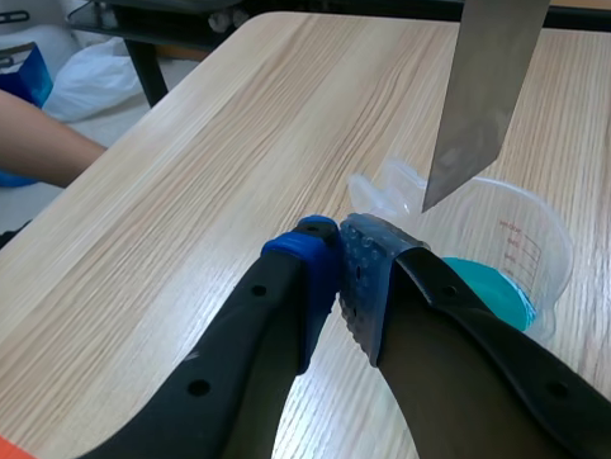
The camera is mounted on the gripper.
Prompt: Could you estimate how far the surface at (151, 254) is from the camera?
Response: 14.2 inches

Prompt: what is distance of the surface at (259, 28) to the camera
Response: 23.3 inches

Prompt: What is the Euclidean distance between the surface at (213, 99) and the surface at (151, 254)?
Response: 7.9 inches

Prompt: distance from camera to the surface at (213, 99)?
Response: 19.4 inches

